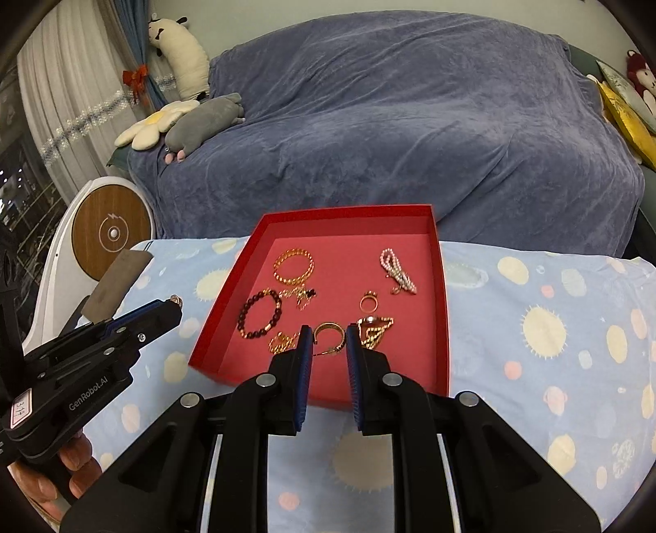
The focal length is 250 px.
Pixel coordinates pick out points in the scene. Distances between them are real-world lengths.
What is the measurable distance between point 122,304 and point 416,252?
0.54 m

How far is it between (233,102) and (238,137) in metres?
0.35

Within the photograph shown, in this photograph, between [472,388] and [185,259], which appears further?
[185,259]

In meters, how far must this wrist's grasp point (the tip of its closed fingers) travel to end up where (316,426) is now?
0.13

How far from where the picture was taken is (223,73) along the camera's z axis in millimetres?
1080

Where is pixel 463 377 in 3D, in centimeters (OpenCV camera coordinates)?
(12.8, 10.5, 19.7)

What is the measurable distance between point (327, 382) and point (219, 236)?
94.6 cm

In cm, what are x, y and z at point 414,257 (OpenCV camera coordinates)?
(11.0, -1.1, 30.8)

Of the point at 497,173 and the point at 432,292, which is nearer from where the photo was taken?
the point at 432,292

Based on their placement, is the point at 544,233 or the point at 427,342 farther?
the point at 544,233

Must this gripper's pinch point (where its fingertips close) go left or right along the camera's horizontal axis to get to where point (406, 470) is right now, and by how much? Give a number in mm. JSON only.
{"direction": "right", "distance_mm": 17}

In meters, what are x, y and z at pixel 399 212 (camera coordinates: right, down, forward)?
(0.093, -0.070, 0.316)

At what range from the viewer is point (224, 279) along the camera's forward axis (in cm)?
36.1

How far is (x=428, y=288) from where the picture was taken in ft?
0.90

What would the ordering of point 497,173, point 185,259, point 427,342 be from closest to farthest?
point 427,342 < point 185,259 < point 497,173

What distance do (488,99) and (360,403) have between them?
1.08 metres

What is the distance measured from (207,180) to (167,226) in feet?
1.40

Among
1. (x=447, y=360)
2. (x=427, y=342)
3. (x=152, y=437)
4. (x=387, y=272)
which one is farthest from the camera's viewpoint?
(x=387, y=272)

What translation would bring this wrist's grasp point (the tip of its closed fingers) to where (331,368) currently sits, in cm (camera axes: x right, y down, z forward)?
(0.2, 6.5, 10.8)

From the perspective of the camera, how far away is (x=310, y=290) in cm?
30.8

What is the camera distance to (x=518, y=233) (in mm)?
601

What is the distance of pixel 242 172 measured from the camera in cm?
80.7

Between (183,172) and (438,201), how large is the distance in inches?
38.52

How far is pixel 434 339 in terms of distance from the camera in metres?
0.23

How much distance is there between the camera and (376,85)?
81.0 cm

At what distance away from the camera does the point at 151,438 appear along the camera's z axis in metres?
0.04

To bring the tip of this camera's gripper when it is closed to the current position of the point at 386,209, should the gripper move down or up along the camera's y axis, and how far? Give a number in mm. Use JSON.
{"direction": "up", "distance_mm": 110}
